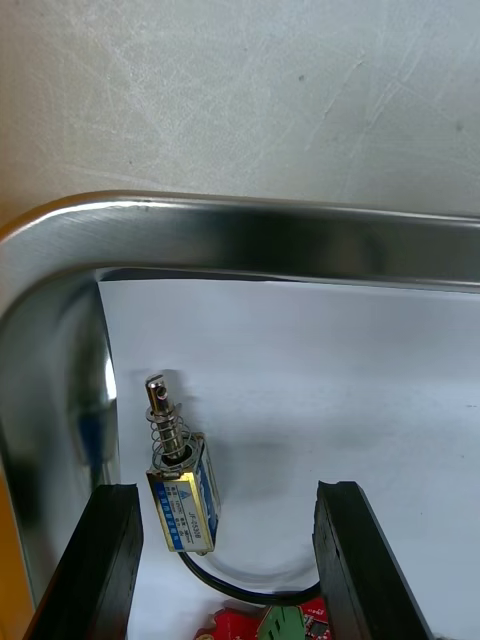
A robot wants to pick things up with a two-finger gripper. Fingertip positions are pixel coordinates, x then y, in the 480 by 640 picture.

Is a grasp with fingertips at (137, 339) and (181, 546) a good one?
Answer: Yes

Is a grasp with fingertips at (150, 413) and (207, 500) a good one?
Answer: No

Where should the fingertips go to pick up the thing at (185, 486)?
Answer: [[116, 463], [244, 445]]

